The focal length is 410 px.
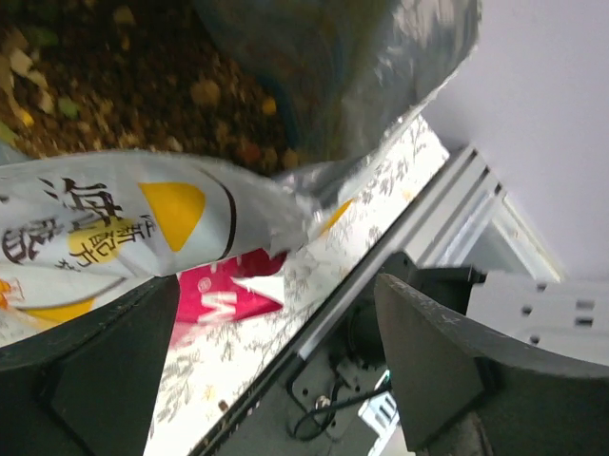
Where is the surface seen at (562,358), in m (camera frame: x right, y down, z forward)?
(0.049, 0.025, 0.080)

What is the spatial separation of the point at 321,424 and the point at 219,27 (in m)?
0.328

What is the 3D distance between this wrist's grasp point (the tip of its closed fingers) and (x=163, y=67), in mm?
160

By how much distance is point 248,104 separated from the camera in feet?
0.817

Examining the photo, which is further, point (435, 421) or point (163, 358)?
point (163, 358)

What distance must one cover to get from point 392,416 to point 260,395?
0.146m

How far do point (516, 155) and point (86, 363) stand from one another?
0.585m

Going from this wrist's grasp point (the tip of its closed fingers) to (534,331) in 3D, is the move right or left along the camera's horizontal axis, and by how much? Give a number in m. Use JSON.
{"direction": "right", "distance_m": 0.145}

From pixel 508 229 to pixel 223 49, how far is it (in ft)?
1.555

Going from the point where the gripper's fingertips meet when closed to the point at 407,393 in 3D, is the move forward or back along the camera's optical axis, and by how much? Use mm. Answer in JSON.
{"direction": "back", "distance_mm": 35}

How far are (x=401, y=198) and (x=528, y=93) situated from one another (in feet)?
0.636

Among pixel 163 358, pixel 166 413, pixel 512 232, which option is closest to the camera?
pixel 163 358

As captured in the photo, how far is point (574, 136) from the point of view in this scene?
0.495 meters

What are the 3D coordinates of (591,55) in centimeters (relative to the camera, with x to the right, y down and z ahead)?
(29.5, -17.8, 43.7)

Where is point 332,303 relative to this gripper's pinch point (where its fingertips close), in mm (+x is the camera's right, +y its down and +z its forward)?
(38, 55, 262)

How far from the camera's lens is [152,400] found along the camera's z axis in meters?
0.120

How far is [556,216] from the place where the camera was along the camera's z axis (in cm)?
57.3

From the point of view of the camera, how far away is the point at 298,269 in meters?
0.401

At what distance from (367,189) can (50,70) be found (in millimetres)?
325

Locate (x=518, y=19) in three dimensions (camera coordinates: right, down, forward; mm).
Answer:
(230, -225, 453)

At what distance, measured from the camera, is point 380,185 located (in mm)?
479

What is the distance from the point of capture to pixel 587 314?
23.3 cm

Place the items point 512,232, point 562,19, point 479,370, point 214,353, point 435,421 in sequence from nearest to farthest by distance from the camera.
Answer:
point 479,370, point 435,421, point 214,353, point 562,19, point 512,232

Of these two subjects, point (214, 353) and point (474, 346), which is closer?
point (474, 346)

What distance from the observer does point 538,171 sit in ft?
1.800

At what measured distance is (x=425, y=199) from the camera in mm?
509

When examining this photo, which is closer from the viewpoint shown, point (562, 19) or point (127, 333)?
point (127, 333)
